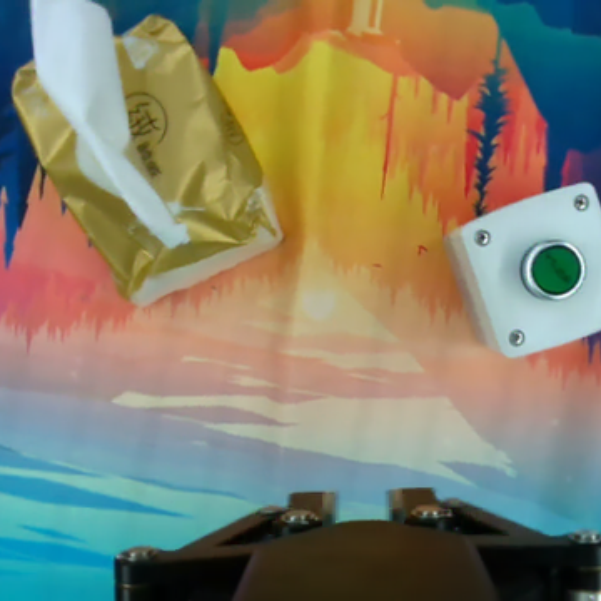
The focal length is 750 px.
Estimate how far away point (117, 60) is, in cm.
37.6
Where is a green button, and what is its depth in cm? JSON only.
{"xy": [553, 269], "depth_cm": 36.1}
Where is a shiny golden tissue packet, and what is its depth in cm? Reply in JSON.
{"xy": [189, 152], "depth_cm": 37.9}
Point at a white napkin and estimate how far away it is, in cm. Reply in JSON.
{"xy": [79, 72], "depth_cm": 34.5}
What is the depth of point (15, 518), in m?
0.44
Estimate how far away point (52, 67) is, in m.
0.34
